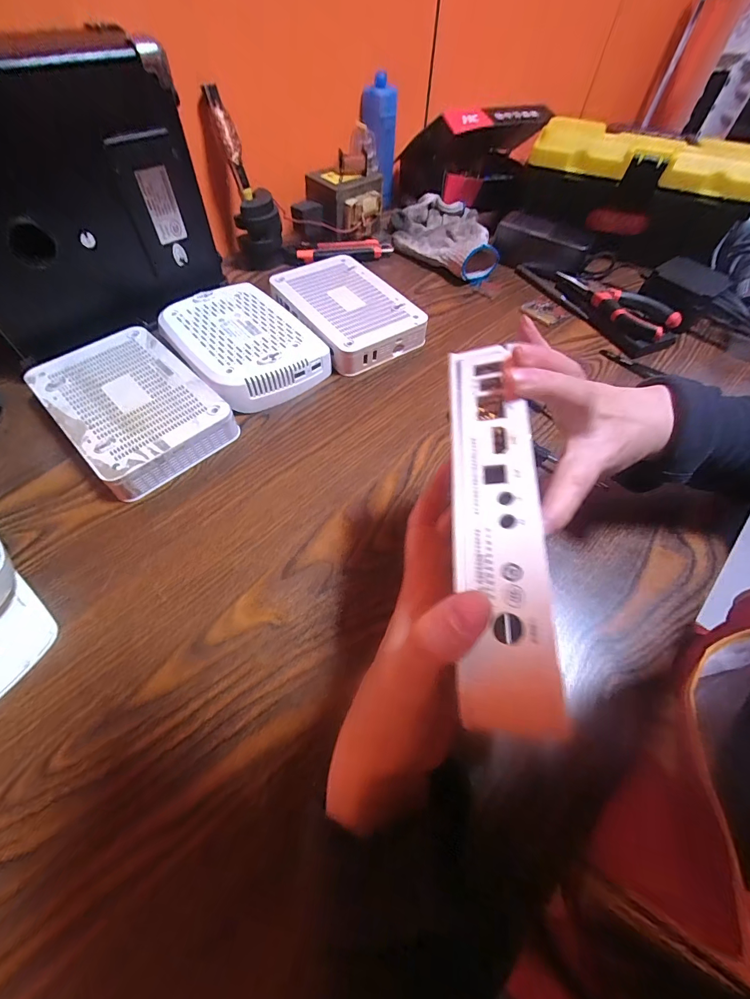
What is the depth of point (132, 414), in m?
0.34
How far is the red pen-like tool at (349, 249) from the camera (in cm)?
53.6
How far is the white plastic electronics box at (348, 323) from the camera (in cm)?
46.0
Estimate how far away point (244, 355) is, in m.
0.39
